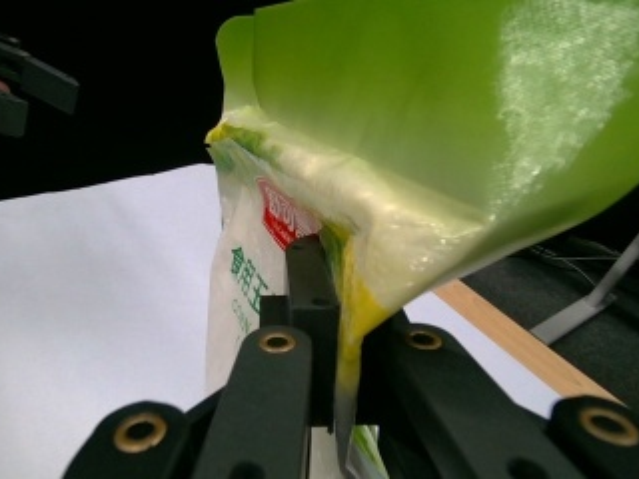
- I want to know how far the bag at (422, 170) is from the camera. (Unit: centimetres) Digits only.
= 6.9
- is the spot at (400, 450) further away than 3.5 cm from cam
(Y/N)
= Y
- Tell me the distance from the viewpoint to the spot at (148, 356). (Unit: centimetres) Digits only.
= 36.7
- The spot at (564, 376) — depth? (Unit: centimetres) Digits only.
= 46.8
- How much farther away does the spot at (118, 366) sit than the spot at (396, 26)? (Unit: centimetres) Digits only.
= 28.3
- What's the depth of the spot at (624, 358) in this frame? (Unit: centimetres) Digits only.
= 150.1
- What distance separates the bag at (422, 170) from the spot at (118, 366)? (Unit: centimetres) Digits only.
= 35.9
